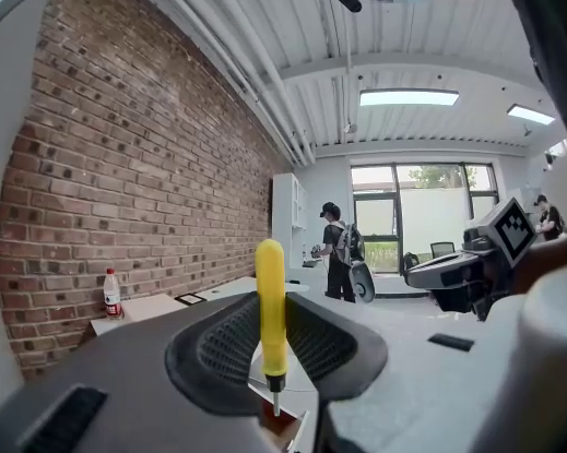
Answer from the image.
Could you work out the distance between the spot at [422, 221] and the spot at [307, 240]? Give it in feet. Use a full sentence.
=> From the spot at [422, 221] to the spot at [307, 240] it is 7.9 ft.
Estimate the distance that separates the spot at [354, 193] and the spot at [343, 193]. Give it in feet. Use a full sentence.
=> The Euclidean distance from the spot at [354, 193] to the spot at [343, 193] measures 1.2 ft.
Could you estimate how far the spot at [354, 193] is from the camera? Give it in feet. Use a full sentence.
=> The estimated depth of the spot at [354, 193] from the camera is 10.8 ft.
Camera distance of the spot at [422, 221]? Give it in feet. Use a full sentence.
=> The camera is separated from the spot at [422, 221] by 9.4 ft.
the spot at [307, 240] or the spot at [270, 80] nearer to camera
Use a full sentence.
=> Of the two, the spot at [307, 240] and the spot at [270, 80], the one nearest the camera is the spot at [270, 80].
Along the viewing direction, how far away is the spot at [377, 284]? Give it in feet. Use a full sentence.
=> From the lens, the spot at [377, 284] is about 9.2 ft away.
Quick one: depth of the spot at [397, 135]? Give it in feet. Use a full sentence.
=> From the lens, the spot at [397, 135] is about 8.3 ft away.
